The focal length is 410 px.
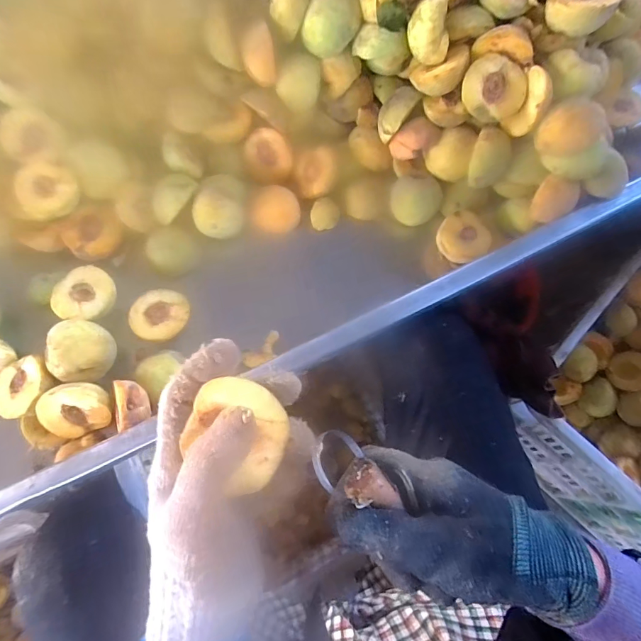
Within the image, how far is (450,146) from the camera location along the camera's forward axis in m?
0.463

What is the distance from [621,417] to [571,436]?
13.7cm

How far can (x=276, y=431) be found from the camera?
233 mm

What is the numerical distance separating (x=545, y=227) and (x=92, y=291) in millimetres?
500

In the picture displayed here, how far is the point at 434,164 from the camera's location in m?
0.475

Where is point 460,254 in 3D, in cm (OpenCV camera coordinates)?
(15.7, -7.3, 46.1)

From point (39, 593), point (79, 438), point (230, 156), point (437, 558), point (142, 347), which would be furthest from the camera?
point (230, 156)

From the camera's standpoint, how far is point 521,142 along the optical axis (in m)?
0.443

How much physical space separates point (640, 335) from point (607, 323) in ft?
0.243

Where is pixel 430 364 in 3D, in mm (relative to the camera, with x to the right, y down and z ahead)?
(108, 44, 405)

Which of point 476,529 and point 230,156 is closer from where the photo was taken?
point 476,529

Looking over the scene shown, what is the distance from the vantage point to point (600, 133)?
390mm

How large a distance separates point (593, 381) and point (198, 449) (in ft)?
2.109

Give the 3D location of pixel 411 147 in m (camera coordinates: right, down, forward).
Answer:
(0.103, -0.196, 0.464)

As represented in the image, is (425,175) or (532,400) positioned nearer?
(425,175)

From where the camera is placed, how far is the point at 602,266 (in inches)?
34.64

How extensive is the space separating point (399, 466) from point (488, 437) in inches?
7.81

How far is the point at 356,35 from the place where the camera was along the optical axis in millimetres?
432

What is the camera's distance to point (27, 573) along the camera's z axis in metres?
0.338

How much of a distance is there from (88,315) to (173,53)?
295 millimetres

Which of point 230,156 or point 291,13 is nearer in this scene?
point 291,13

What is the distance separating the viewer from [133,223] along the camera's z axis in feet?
1.613

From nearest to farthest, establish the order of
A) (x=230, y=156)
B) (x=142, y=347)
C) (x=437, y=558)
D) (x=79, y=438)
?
1. (x=437, y=558)
2. (x=79, y=438)
3. (x=142, y=347)
4. (x=230, y=156)
